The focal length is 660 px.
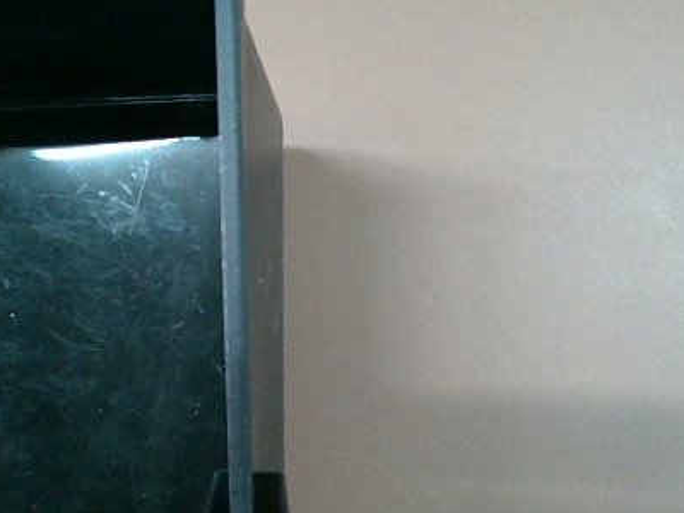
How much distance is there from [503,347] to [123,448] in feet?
0.491

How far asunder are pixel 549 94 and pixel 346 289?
113 millimetres

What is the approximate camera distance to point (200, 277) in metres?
0.222

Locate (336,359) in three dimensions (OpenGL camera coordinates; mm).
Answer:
(-3, -42, -265)

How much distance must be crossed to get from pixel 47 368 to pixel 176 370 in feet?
0.155

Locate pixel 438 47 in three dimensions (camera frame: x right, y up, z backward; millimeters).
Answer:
(39, 84, -272)

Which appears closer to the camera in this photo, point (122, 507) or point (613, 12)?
point (122, 507)

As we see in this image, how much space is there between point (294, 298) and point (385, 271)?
0.038 m

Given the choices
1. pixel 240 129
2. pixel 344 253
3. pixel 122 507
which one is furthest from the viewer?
pixel 344 253

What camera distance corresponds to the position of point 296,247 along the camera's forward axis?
0.267 metres

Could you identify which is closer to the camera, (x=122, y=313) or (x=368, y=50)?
(x=122, y=313)

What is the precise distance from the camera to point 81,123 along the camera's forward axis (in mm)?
225

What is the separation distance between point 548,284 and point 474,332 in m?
0.035

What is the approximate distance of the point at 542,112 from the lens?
0.893 feet

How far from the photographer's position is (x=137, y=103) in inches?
8.81

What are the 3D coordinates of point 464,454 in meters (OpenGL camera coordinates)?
(0.048, -0.079, -0.265)

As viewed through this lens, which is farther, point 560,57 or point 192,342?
point 560,57

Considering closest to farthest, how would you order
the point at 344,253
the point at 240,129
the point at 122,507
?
1. the point at 240,129
2. the point at 122,507
3. the point at 344,253

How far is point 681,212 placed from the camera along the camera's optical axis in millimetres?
272

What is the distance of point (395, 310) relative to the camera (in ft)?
0.875

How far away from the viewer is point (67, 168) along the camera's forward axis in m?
0.225

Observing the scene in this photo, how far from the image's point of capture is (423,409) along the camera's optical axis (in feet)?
0.871

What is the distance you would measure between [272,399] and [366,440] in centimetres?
10.1
